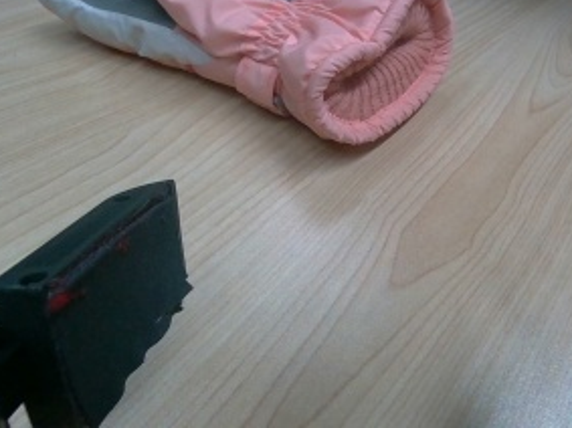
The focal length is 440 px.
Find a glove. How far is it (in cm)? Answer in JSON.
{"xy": [332, 57], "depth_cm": 16.5}
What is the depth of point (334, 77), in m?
0.168
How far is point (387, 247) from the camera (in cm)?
15.2
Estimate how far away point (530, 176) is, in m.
0.182
